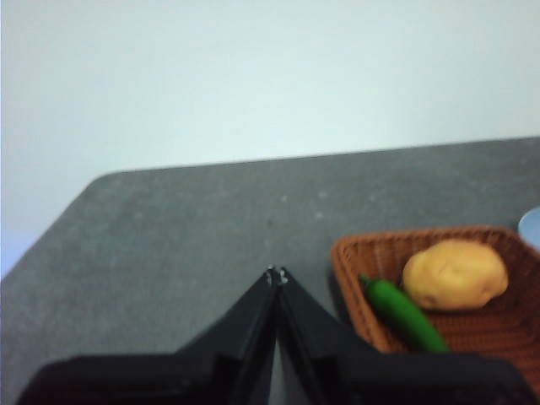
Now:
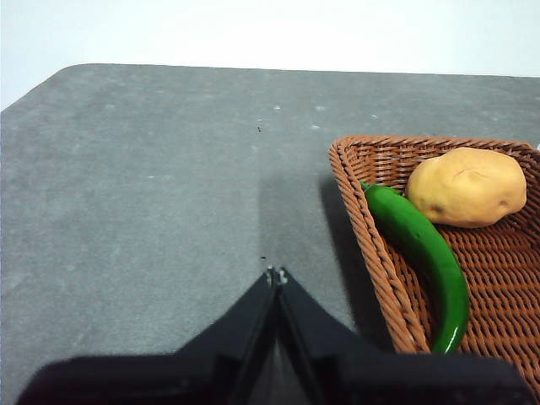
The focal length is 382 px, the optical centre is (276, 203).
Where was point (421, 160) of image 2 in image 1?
[412, 252]
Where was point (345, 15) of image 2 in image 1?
[336, 107]
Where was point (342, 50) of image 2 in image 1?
[337, 135]
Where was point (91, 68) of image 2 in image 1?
[119, 177]
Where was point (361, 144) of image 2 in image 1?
[358, 244]
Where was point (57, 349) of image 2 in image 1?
out of view
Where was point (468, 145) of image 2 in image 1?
[452, 234]
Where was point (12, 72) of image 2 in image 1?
[49, 186]
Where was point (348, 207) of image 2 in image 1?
[350, 310]
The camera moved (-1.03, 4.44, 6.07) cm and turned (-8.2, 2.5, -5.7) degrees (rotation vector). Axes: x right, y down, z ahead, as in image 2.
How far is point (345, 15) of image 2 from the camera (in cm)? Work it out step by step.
In image 1: (336, 107)
Lens distortion: small
With the camera's turn undone = (336, 107) rotated by (8.2, -2.5, 5.7) degrees = (334, 53)
Shift in y = 53 - 15 = 38 px
Pixels from centre = 53 - 203 = -150 px
Depth = (focal length * move down - pixels from centre * move ahead) / shift = (382 * 4.44 - (-150) * 6.07) / 38 = (1696.08 - (-910.5)) / 38 = 2606.58 / 38 = 68.6 cm
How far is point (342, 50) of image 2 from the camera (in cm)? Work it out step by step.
In image 1: (337, 135)
Lens distortion: small
With the camera's turn undone = (337, 135) rotated by (8.2, -2.5, 5.7) degrees = (331, 83)
Shift in y = 83 - 50 = 33 px
Pixels from centre = 83 - 203 = -120 px
Depth = (focal length * move down - pixels from centre * move ahead) / shift = (382 * 4.44 - (-120) * 6.07) / 33 = (1696.08 - (-728.4)) / 33 = 2424.48 / 33 = 73.5 cm
